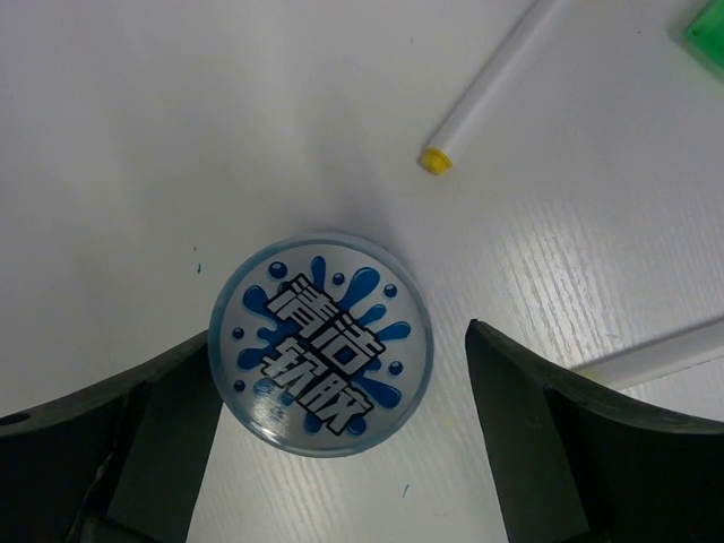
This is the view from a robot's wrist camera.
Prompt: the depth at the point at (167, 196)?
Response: 19.6 centimetres

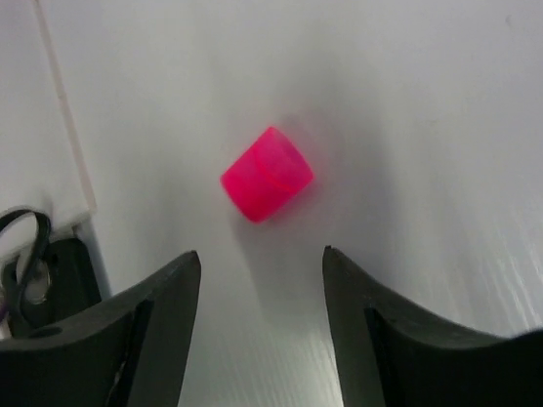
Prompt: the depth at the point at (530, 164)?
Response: 11.9 centimetres

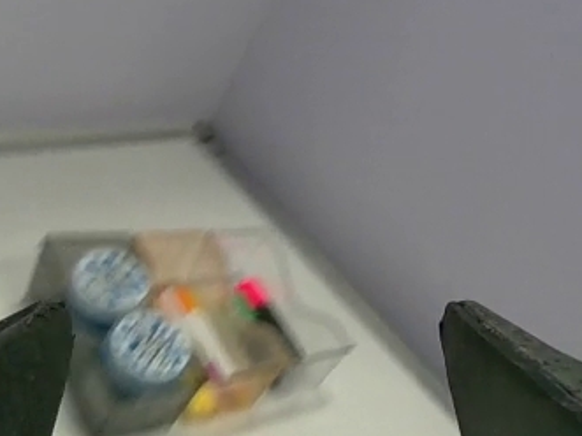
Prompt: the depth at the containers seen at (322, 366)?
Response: 61.4 centimetres

